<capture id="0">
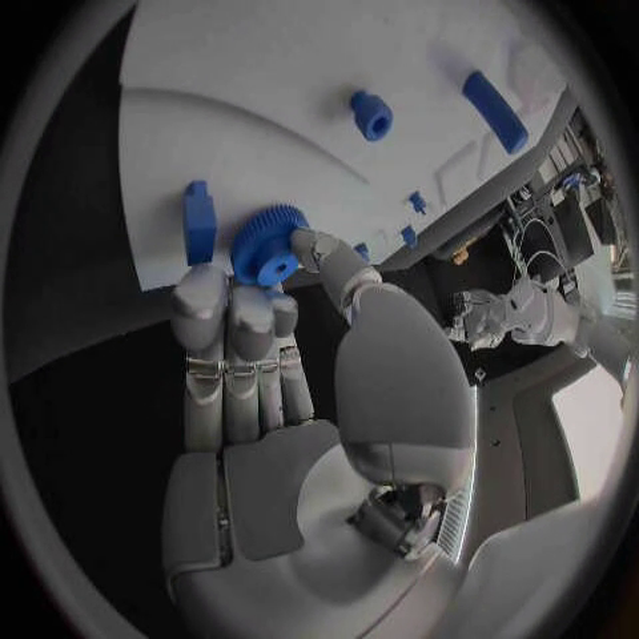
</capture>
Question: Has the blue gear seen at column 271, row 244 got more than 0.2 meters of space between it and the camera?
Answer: no

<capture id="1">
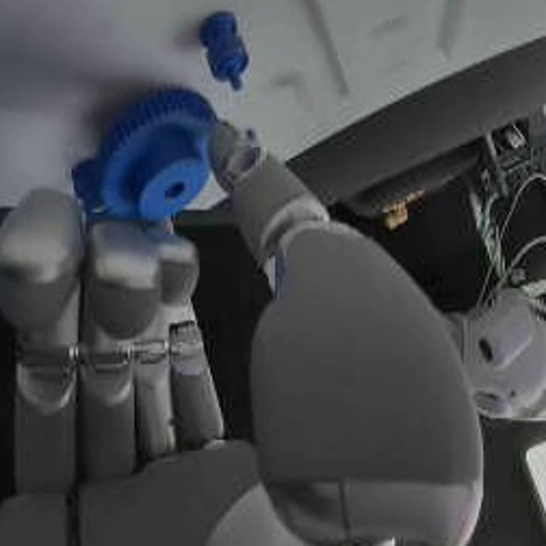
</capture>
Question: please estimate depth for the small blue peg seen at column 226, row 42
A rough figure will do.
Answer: 0.08 meters

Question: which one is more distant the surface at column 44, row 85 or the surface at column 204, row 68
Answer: the surface at column 204, row 68

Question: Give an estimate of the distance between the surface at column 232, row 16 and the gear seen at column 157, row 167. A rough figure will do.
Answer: 0.05 meters

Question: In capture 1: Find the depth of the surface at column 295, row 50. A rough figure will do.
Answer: 0.11 meters

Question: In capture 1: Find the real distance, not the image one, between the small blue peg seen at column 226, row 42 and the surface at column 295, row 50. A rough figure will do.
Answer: 0.05 meters

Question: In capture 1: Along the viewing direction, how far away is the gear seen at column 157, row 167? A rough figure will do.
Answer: 0.10 meters

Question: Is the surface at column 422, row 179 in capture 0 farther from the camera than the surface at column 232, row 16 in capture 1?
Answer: yes

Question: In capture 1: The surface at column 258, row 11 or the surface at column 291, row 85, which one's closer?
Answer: the surface at column 258, row 11

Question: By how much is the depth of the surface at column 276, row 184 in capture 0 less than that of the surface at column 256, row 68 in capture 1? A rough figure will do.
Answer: 0.03 meters

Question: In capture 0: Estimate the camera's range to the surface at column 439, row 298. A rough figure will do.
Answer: 2.27 meters

